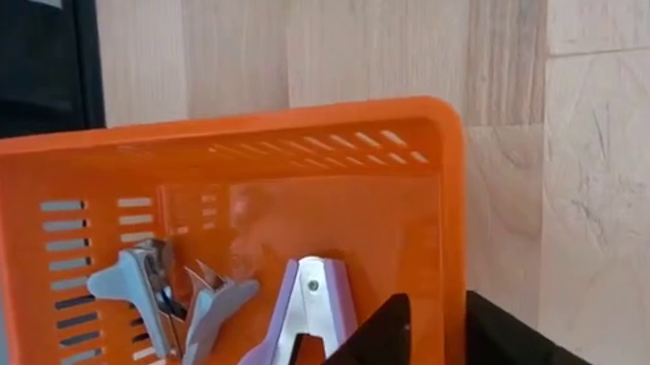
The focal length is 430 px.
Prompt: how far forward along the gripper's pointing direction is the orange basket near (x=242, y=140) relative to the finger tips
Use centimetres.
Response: 1.5 centimeters.

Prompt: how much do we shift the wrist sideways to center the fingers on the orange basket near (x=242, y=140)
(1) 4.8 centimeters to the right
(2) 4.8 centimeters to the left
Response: 2

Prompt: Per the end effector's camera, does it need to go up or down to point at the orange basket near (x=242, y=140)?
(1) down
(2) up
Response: 2

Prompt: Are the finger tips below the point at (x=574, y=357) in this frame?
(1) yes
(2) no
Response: 2

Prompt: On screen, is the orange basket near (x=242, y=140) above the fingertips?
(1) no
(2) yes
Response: 2

